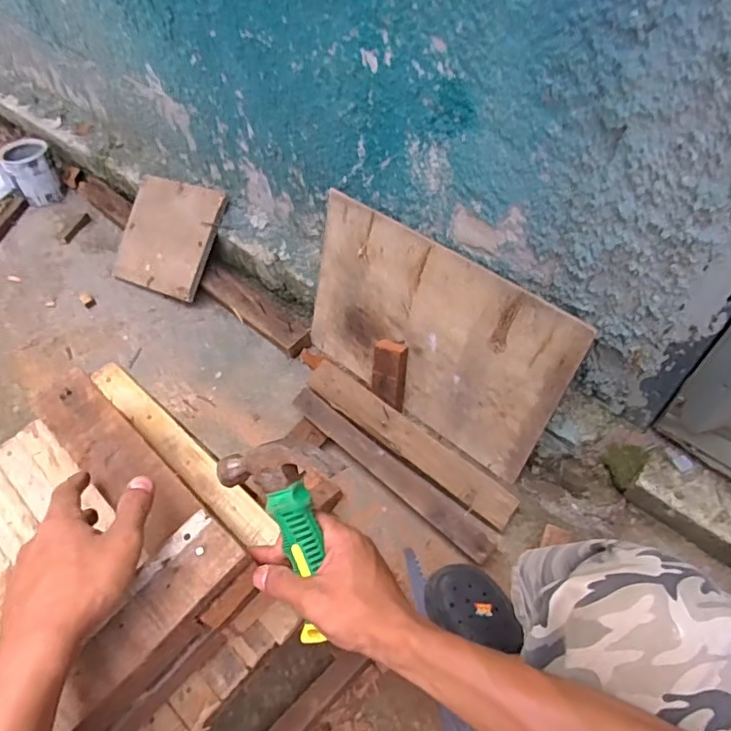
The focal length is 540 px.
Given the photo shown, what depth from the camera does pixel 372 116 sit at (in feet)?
2.562

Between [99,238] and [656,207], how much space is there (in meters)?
1.298

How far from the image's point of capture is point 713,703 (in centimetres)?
30.9

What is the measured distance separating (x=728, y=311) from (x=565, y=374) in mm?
243

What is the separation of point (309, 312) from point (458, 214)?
48.0 centimetres

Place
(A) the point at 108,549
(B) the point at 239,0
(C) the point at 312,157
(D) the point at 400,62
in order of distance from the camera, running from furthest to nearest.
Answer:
(C) the point at 312,157, (B) the point at 239,0, (D) the point at 400,62, (A) the point at 108,549

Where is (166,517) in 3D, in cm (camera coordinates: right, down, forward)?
(-15.8, 12.2, 43.9)

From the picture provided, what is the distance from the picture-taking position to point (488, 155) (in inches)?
26.99

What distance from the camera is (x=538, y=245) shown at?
2.399 feet

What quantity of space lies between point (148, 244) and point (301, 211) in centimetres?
42.0

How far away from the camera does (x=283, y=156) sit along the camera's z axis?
1002 millimetres

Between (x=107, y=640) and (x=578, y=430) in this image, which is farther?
(x=578, y=430)

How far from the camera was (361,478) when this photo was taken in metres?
0.975

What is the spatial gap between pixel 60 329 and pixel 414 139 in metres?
0.947

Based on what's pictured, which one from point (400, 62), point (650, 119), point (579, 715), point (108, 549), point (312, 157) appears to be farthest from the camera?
point (312, 157)

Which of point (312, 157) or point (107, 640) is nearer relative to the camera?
point (107, 640)

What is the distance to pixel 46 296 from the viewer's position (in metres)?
1.330

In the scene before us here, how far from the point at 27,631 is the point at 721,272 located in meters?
0.679

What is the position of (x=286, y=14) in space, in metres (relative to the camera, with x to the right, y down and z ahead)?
(-0.104, -0.468, 0.752)

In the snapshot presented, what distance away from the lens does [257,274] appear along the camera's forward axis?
1.238 metres

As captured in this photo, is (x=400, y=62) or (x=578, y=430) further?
(x=578, y=430)

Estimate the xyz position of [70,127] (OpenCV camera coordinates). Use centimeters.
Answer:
(-77.6, -62.7, 149.9)

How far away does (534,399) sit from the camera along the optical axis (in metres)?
0.856
